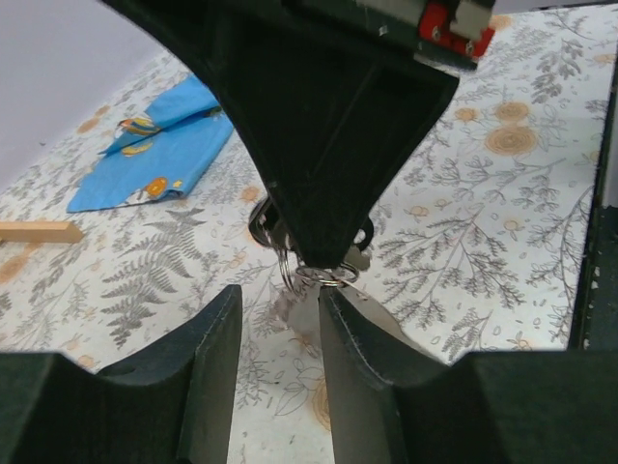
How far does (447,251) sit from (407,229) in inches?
1.48

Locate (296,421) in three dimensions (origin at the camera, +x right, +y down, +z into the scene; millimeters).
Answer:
(-8, 117, 255)

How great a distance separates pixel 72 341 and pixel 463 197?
13.83 inches

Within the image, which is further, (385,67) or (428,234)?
(428,234)

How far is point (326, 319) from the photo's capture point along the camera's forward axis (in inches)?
4.99

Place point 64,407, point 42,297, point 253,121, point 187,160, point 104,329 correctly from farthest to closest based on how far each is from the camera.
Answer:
point 187,160
point 42,297
point 104,329
point 253,121
point 64,407

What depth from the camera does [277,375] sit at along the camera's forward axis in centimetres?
27.9

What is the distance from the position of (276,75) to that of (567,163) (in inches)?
11.84

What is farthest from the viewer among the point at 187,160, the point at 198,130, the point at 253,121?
the point at 198,130

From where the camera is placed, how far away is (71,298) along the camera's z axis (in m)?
0.388

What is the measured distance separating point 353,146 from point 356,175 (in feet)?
0.034

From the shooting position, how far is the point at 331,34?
0.100m

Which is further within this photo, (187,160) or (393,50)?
(187,160)

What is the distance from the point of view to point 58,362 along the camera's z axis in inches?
1.38

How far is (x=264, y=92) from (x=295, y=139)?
0.017m

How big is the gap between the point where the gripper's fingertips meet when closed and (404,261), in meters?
0.182

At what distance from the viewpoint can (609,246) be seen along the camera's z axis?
27.3 cm

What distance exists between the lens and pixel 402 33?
0.324 feet

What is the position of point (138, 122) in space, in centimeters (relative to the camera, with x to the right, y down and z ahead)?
(-21.7, -14.0, 51.9)

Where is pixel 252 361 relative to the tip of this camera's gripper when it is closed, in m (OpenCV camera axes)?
(-0.031, 0.071, 0.142)

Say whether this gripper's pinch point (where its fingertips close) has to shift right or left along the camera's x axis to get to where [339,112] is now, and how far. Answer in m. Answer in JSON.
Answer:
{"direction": "right", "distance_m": 0.018}

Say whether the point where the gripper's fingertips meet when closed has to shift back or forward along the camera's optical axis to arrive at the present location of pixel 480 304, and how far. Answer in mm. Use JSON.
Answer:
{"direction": "forward", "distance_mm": 125}

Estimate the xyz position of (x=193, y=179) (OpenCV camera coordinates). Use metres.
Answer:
(-0.125, -0.057, 0.444)

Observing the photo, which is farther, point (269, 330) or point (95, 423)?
point (269, 330)

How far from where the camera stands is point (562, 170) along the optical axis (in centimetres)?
32.6

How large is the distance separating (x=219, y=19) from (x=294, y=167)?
0.153 ft

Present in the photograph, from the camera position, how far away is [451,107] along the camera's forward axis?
415 mm
